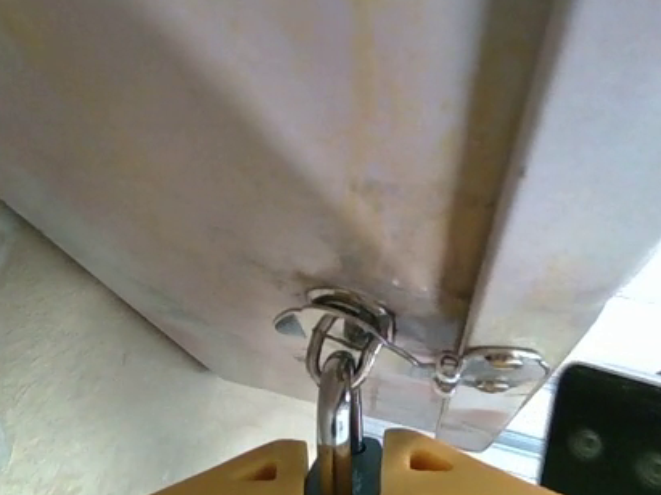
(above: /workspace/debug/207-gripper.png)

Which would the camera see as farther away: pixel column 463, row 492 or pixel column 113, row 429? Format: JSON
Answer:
{"estimate": "pixel column 113, row 429"}
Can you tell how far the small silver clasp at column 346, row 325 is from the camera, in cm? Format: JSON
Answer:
{"estimate_cm": 8.8}
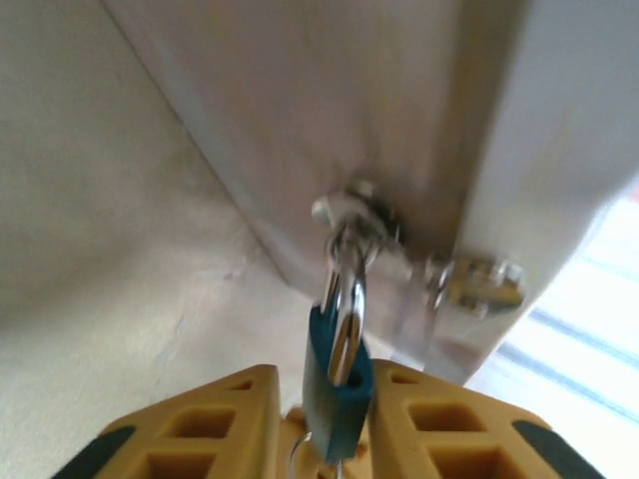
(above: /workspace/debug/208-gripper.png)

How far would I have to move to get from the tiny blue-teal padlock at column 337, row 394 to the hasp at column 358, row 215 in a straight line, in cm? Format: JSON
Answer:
{"estimate_cm": 3.5}
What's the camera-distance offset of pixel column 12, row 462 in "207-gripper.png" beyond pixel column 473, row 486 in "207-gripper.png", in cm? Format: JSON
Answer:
{"estimate_cm": 4.4}
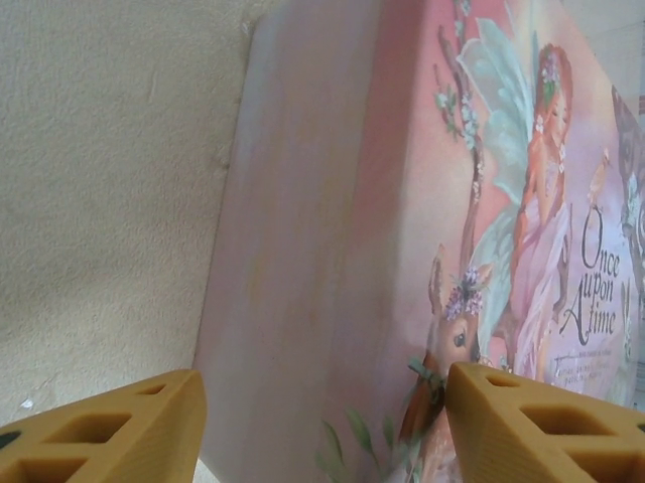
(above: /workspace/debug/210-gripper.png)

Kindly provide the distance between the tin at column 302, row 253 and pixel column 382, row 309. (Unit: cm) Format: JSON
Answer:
{"estimate_cm": 2.9}
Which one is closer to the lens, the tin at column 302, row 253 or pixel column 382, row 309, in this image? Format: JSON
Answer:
{"estimate": "pixel column 382, row 309"}
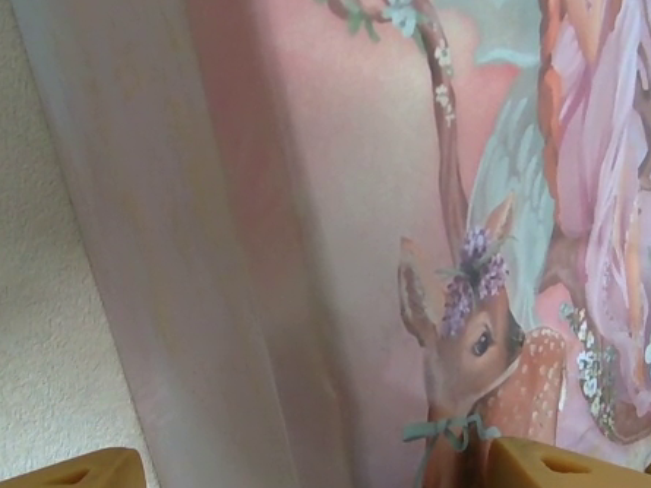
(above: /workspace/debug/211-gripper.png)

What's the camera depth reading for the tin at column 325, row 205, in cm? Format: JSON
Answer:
{"estimate_cm": 6.5}
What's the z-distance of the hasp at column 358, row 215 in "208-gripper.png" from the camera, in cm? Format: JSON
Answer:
{"estimate_cm": 8.0}
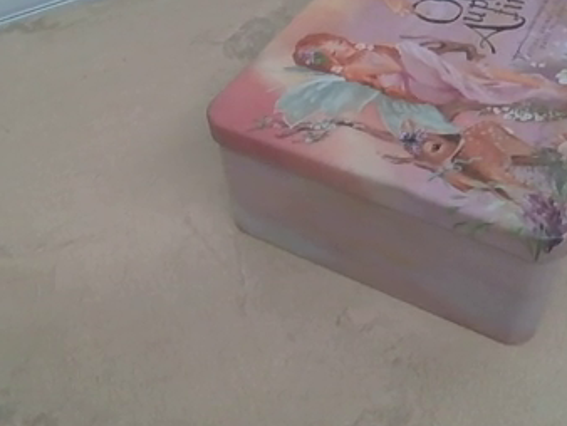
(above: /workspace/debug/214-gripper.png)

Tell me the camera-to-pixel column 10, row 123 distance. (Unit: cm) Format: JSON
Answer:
{"estimate_cm": 46.3}
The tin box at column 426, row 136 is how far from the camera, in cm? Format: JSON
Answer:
{"estimate_cm": 29.3}
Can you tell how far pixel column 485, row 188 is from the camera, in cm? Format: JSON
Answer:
{"estimate_cm": 27.1}
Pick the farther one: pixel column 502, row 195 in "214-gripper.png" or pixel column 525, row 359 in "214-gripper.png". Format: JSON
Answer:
{"estimate": "pixel column 525, row 359 in \"214-gripper.png\""}
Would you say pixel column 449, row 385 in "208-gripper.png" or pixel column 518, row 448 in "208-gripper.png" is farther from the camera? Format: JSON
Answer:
{"estimate": "pixel column 449, row 385 in \"208-gripper.png\""}
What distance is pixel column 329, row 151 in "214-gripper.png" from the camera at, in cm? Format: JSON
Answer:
{"estimate_cm": 29.3}
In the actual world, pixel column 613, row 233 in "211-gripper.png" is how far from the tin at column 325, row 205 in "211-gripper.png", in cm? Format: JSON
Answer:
{"estimate_cm": 8.0}
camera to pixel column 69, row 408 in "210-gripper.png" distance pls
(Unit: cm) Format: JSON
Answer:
{"estimate_cm": 7.2}
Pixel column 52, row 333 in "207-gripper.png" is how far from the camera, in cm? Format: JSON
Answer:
{"estimate_cm": 12.0}
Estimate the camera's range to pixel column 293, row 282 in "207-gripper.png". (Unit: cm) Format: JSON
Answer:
{"estimate_cm": 9.0}
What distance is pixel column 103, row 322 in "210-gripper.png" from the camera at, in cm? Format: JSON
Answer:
{"estimate_cm": 12.3}
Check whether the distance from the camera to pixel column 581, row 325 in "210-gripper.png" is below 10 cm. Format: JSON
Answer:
{"estimate": false}
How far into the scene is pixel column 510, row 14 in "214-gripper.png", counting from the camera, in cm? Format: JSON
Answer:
{"estimate_cm": 35.2}
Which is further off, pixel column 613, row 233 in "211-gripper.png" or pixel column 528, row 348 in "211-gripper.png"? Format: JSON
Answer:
{"estimate": "pixel column 613, row 233 in \"211-gripper.png\""}
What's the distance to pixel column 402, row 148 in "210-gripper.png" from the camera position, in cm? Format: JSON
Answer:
{"estimate_cm": 8.3}
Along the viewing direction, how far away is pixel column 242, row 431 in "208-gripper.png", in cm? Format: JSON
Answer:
{"estimate_cm": 6.2}
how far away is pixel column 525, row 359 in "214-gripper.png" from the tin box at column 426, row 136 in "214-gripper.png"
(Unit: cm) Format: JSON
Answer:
{"estimate_cm": 11.6}
